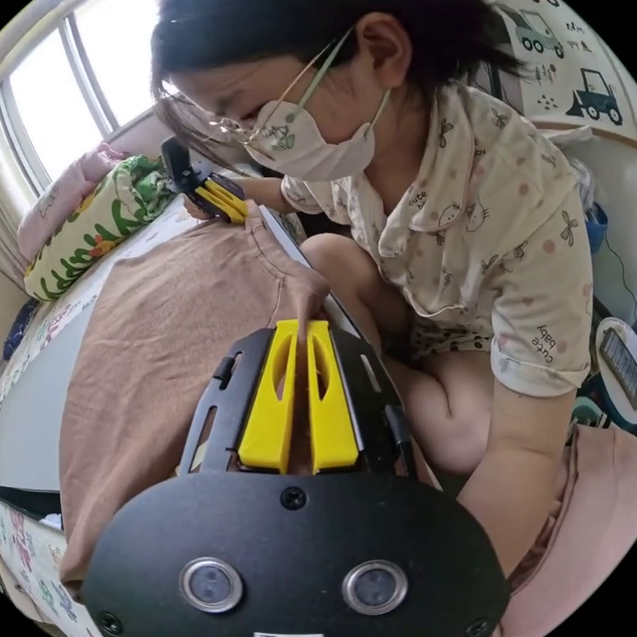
For this image, determine the depth of the spot at <101, 215>. In inches, please. Round it. 29 inches
At what distance from the camera does the spot at <133, 226> appear? In inches, please. Round it. 34 inches
At what distance from the camera does the spot at <174, 222> appear? In inches, please. Round it. 28 inches
Depth to the spot at <184, 223>, please. In inches, please. Round it. 25 inches
